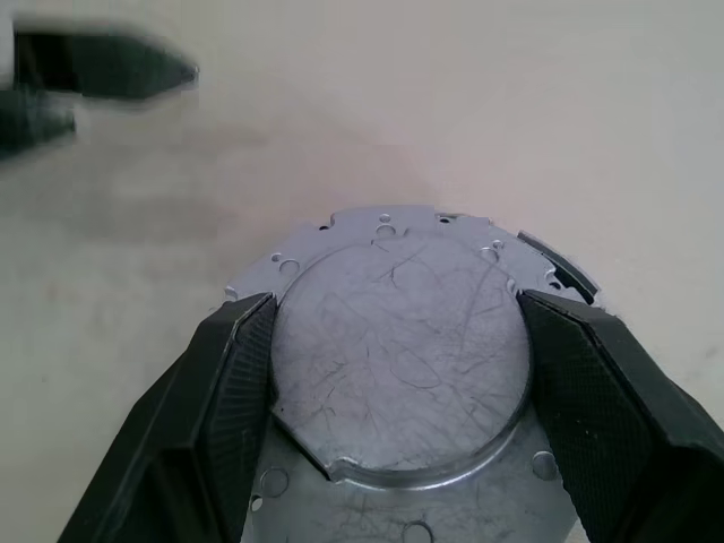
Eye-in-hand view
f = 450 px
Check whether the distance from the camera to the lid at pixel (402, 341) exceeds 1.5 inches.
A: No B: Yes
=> B
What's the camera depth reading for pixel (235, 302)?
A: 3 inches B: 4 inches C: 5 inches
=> B
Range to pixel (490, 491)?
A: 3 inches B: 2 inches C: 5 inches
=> A
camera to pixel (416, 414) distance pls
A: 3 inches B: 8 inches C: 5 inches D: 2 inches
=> A
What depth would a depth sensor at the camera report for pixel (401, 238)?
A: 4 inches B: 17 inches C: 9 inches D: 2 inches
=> A
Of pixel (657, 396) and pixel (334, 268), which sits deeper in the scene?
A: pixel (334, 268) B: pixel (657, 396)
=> A
